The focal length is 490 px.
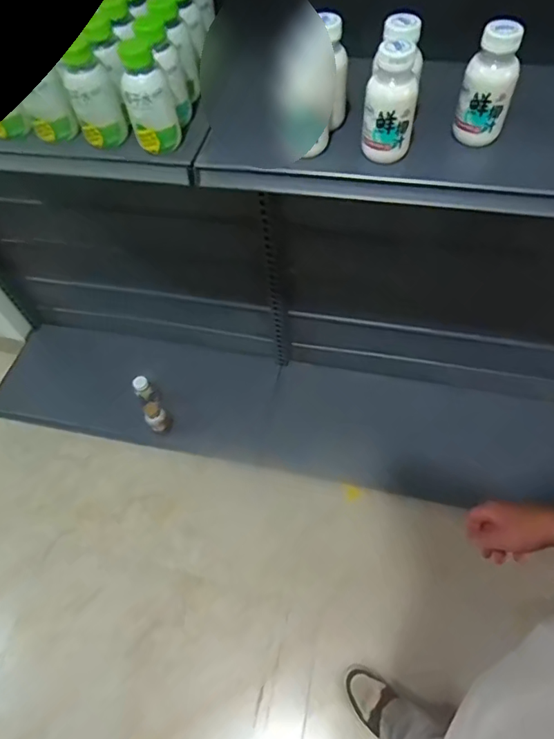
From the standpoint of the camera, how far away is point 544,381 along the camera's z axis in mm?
1419

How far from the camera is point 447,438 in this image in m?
1.626

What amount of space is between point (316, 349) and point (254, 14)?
93.9 cm

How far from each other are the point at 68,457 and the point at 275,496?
724 mm

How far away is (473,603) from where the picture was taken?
3.872 ft

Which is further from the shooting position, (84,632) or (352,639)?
(84,632)

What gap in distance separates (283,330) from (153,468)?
0.572 m

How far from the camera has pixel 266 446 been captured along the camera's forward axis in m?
1.844

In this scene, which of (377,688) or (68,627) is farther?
(68,627)

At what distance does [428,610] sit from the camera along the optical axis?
1227 mm

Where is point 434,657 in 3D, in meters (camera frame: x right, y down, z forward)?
(0.383, 0.702, 1.185)

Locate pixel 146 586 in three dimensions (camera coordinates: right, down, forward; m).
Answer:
(-0.401, 0.664, 1.493)

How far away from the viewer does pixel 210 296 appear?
4.983ft

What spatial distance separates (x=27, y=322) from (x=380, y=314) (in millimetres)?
1215

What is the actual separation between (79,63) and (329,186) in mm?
349

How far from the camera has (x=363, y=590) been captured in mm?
1299

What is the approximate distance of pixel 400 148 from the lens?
0.602 m

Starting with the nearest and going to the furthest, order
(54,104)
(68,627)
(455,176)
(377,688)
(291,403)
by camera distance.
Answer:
(54,104) → (455,176) → (377,688) → (68,627) → (291,403)

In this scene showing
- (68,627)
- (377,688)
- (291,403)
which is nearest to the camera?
(377,688)

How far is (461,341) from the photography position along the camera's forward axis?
1423 mm

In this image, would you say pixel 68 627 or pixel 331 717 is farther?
pixel 68 627

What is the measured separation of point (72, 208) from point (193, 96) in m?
0.722

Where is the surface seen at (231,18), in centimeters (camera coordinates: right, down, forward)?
(-7.1, -54.9, 76.2)
